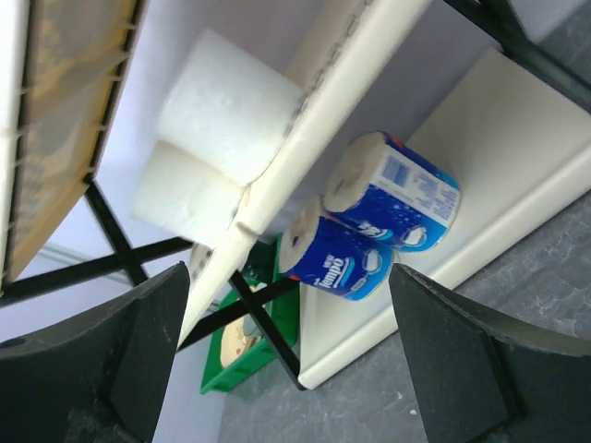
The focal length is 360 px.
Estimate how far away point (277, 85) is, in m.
0.32
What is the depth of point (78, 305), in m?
0.87
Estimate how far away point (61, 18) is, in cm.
28.1
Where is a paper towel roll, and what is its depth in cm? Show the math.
Pixel: (228, 110)
Edge pixels: (200, 159), (258, 60)
Span in pixels = sqrt((258 - 200)**2 + (159 - 60)**2) = 115 px
Actual span ~ 10.3 cm
Distance from the camera = focal length * actual span / span in pixels = 360 * 10.3 / 115 = 32.2 cm
